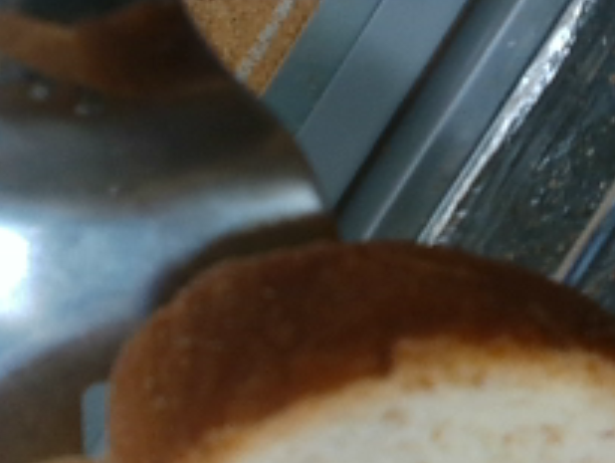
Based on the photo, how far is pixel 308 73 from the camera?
0.551 ft

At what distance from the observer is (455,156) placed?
160 mm

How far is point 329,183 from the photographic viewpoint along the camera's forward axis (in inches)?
6.69

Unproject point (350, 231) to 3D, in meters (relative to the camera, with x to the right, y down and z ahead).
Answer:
(0.008, 0.000, 0.166)

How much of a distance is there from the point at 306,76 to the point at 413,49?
20 mm

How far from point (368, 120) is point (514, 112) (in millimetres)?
26

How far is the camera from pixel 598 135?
188mm

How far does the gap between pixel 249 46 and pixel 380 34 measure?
24mm

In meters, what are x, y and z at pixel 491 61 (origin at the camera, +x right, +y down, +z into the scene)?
(0.032, -0.030, 0.161)

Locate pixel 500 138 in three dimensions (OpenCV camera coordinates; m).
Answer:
(0.033, -0.016, 0.160)

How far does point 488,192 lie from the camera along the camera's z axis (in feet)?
0.54

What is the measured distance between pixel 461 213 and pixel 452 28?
0.04 m

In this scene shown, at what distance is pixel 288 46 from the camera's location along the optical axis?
0.17 metres

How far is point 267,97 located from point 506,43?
0.04 meters

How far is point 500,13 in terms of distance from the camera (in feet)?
0.53

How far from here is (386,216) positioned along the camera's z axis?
6.40 inches

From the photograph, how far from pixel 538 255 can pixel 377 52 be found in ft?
0.18

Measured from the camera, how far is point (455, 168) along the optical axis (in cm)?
16.0
